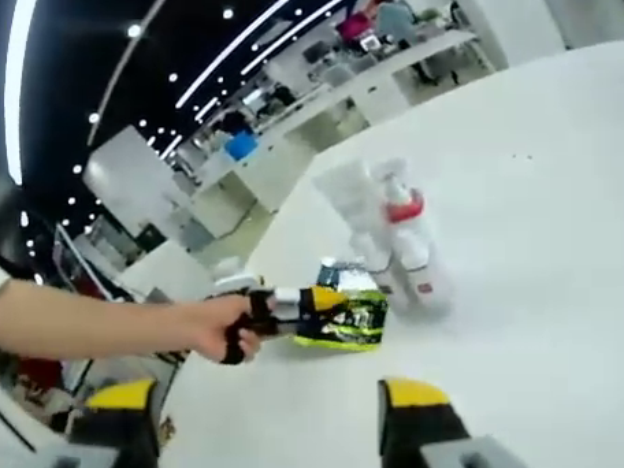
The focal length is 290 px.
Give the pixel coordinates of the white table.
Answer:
(539, 286)

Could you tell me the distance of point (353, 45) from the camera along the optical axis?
4042 millimetres

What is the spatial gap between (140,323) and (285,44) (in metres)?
6.140

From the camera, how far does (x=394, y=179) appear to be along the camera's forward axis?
0.864 feet

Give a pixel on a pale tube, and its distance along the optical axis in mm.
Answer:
(353, 204), 295 mm

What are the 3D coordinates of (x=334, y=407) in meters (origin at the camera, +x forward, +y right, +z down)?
(0.281, 0.032, 0.193)

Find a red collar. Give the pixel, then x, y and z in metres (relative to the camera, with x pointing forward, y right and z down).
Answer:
(405, 211), at (0.265, 0.090, -0.022)

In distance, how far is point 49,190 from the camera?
3.155m

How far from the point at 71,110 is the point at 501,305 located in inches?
158.89

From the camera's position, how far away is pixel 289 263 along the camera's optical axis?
2.003 ft

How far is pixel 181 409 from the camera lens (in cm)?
41.1

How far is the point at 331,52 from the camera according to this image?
4792mm

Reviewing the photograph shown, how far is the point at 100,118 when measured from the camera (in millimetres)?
2982

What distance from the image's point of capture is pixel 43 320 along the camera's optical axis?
0.651ft

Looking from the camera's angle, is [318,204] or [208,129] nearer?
[318,204]

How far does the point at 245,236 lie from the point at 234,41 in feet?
11.776

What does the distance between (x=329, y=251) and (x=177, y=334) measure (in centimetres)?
32.9

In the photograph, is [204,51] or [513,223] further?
[204,51]

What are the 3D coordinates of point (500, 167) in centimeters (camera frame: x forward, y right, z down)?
(40.7, 32.8, -11.8)

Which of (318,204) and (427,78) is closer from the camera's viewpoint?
(318,204)
